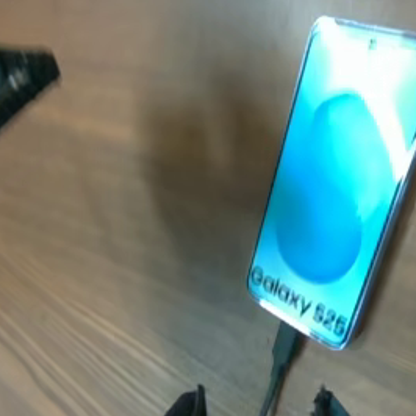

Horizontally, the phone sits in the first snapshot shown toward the right.
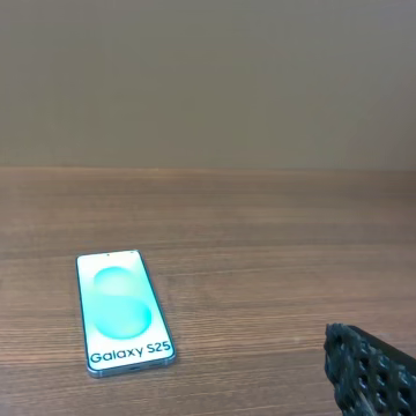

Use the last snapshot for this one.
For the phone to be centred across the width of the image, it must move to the right.
